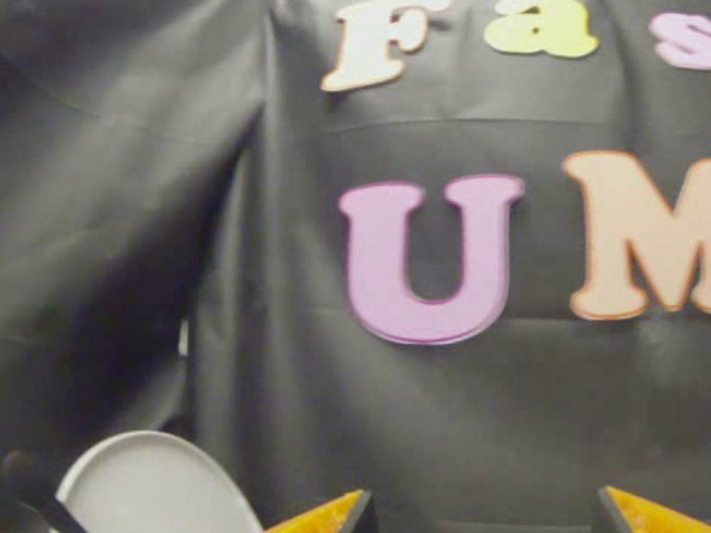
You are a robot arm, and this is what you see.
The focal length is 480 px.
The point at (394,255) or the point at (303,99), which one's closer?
the point at (394,255)
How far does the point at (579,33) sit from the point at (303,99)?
600 millimeters
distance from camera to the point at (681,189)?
645 millimeters
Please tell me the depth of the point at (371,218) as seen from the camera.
789 millimeters
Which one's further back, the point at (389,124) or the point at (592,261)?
the point at (389,124)
